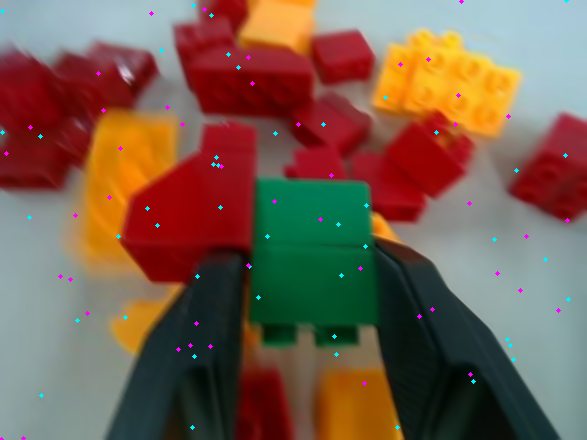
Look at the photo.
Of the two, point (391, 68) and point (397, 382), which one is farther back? point (391, 68)
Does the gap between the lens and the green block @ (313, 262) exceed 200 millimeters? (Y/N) N
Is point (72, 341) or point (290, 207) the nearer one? point (290, 207)
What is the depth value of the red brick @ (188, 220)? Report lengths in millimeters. 91 millimeters
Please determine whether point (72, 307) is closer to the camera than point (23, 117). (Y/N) Y
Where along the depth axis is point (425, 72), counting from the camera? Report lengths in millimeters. 179 millimeters
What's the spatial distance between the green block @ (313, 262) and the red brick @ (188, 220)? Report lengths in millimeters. 33 millimeters
